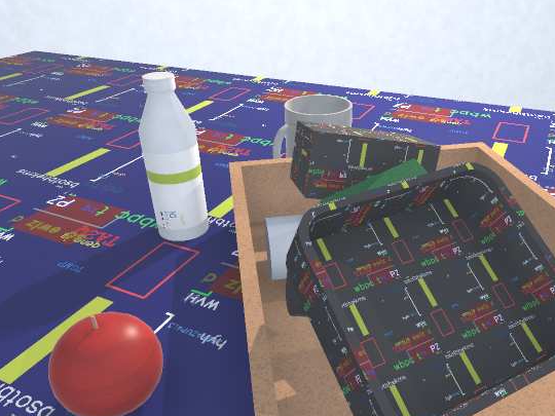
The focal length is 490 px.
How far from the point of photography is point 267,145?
31.40 inches

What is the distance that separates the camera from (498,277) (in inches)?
13.85

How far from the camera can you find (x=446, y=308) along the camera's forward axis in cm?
33.2

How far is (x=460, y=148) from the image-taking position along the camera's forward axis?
1.852ft

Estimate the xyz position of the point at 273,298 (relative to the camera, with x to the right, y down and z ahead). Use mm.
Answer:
(-3, 84, 453)

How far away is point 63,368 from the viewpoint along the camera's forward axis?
0.318 m

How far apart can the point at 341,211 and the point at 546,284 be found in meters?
0.151

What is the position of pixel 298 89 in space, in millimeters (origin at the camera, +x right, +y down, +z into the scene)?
(47, -252, 1073)

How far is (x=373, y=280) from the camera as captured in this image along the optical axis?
0.334m

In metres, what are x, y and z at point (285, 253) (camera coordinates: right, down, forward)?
(0.007, 0.041, 0.443)

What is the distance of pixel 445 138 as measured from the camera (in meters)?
0.798

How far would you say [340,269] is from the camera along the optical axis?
13.15 inches

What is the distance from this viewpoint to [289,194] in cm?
56.6
